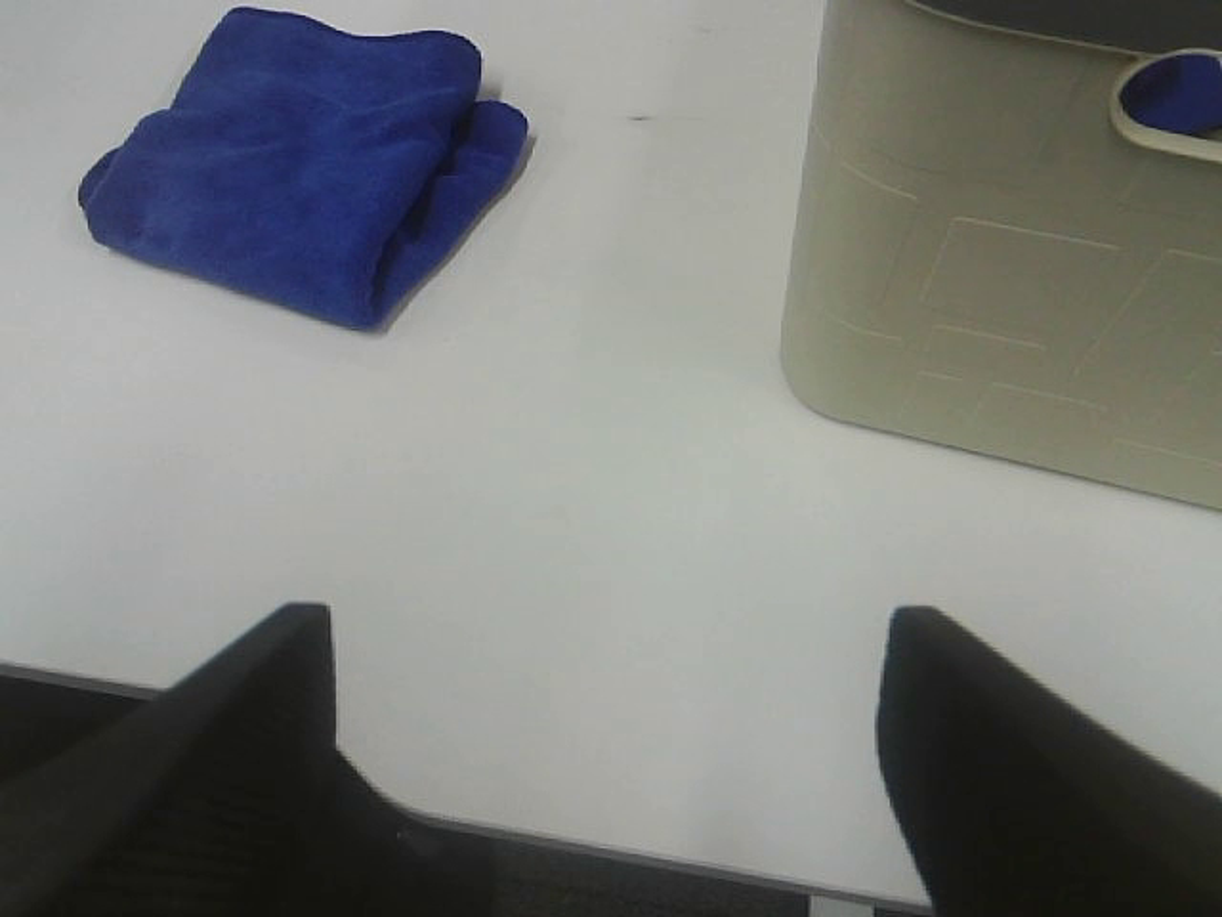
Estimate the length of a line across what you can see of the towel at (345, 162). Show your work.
Real size ≈ 15.9 cm
Edges: (170, 105), (483, 207)
Size in pixels = sqrt((483 - 170)^2 + (207 - 105)^2) = 329 px
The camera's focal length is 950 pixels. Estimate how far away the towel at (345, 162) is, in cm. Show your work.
Depth = focal length * real size / size in pixels = 950 * 15.9 / 329 = 45.9 cm
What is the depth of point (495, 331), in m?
0.415
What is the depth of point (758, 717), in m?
0.324
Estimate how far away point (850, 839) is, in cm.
30.3
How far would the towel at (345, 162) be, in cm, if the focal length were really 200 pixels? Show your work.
Depth = focal length * real size / size in pixels = 200 * 15.9 / 329 = 9.7 cm
